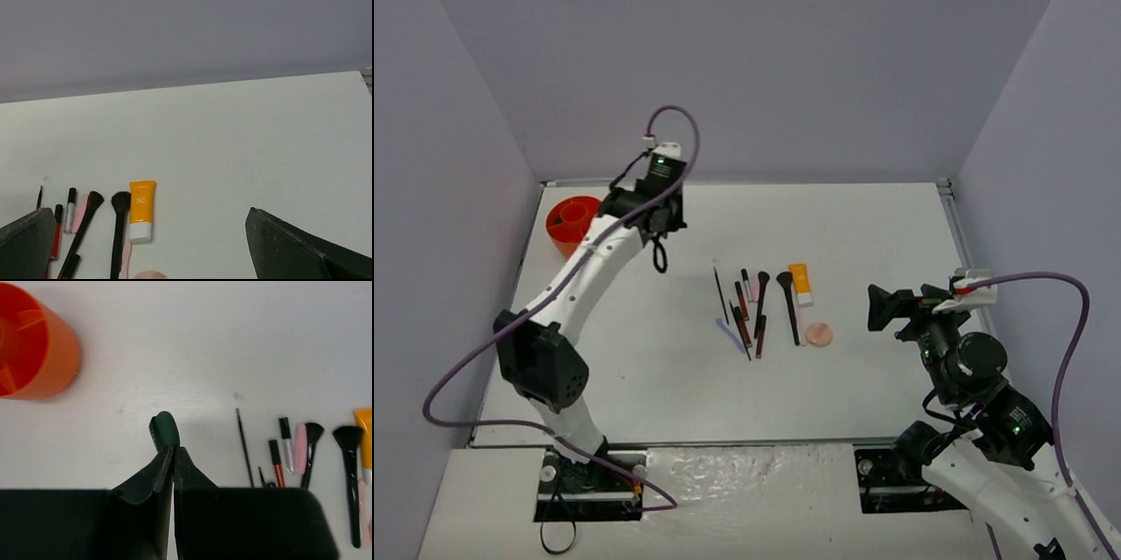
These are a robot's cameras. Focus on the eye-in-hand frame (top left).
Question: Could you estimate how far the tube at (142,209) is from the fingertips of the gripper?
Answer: 36.5 centimeters

